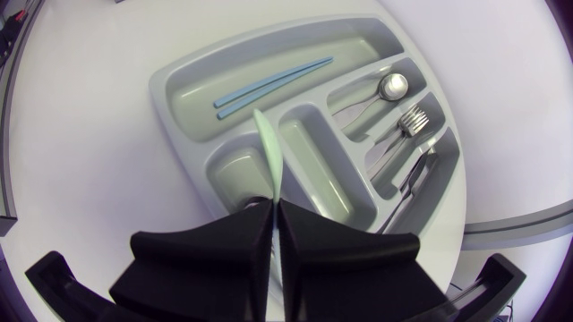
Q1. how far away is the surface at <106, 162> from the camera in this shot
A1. Roughly 14.0 centimeters from the viewpoint.

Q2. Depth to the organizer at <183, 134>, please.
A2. I'd say 14.3 centimeters.

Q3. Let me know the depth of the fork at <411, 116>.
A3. Approximately 26.3 centimeters.

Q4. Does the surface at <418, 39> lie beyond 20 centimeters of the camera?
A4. Yes

